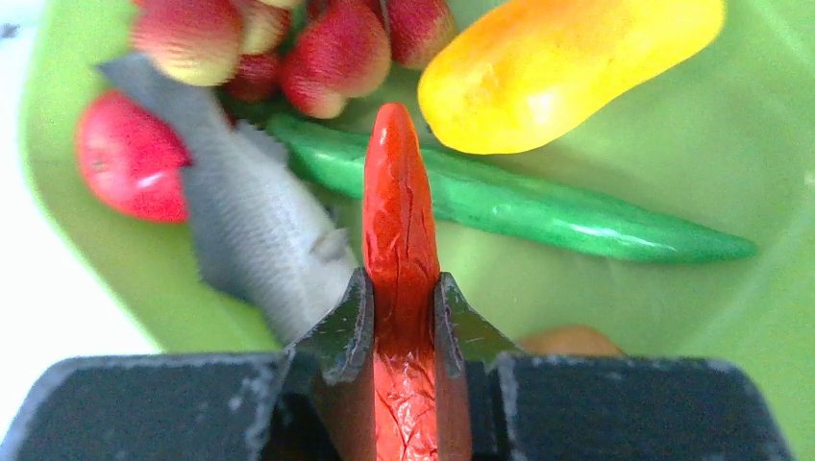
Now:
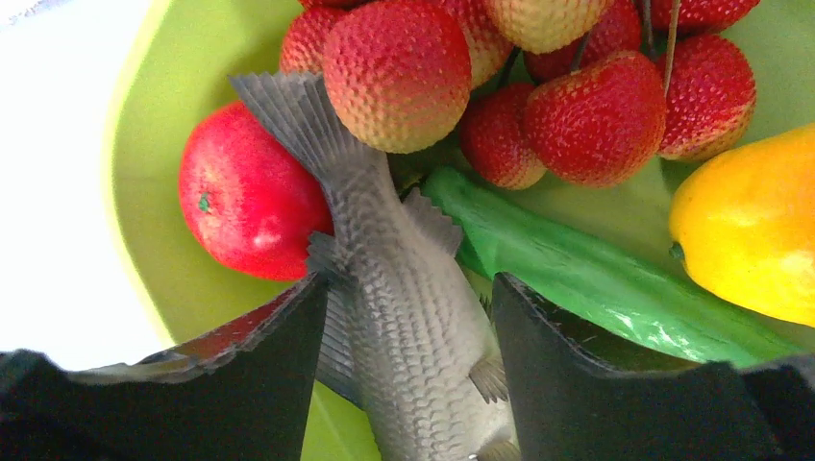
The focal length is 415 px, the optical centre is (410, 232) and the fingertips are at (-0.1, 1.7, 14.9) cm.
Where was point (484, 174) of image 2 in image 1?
[301, 109]
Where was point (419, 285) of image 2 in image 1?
[261, 188]
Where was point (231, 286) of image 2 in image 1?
[141, 237]
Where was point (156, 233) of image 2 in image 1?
[70, 203]
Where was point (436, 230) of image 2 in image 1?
[266, 147]
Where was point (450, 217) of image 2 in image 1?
[283, 142]
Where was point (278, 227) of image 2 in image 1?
[153, 168]
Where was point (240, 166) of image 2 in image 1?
[118, 130]
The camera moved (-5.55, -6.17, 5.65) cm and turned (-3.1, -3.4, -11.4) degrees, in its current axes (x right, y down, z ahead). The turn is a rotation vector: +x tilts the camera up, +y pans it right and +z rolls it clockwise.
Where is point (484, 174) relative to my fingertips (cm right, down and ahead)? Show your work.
Same point in image 1: (301, 109)
Lens distortion: small
With the camera's turn undone = (301, 109) rotated by (3.1, 3.4, 11.4) degrees = (354, 69)
Shift in x = 354 − 484 = -130 px
Pixels from centre = 354 − 410 = -56 px
Depth = (focal length × move right − pixels from centre × move ahead) / shift = (415 × (-5.55) − (-56) × 5.65) / (-130) = (-2303.25 − (-316.4)) / (-130) = -1986.85 / (-130) = 15.3 cm
Right of the camera = (x − centre x) × depth / focal length = (484 − 410) × 15.3 / 415 = 2.7 cm
Down from the camera = (y − centre y) × depth / focal length = (174 − 232) × 15.3 / 415 = -2.1 cm
From the fingertips = (right, down, depth) − fingertips = (2.7, -2.1, 15.3) − (-0.1, 1.7, 14.9) = (2.8, -3.8, 0.4) cm
Would closing now pinch that exact spot? no
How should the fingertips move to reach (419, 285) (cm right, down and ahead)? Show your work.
Same point in image 1: (261, 188)
Lens distortion: small
With the camera's turn undone = (261, 188) rotated by (3.1, 3.4, 11.4) degrees = (301, 140)
Shift in y = 140 − 285 = -145 px
Pixels from centre = 140 − 232 = -92 px
Depth = (focal length × move down − pixels from centre × move ahead) / shift = (415 × (-6.17) − (-92) × 5.65) / (-145) = (-2560.55 − (-519.8)) / (-145) = -2040.75 / (-145) = 14.1 cm
Right of the camera = (x − centre x) × depth / focal length = (419 − 410) × 14.1 / 415 = 0.3 cm
Down from the camera = (y − centre y) × depth / focal length = (285 − 232) × 14.1 / 415 = 1.8 cm
From the fingertips = (right, down, depth) − fingertips = (0.3, 1.8, 14.1) − (-0.1, 1.7, 14.9) = (0.4, 0.1, -0.8) cm
Would closing now pinch that exact spot? yes
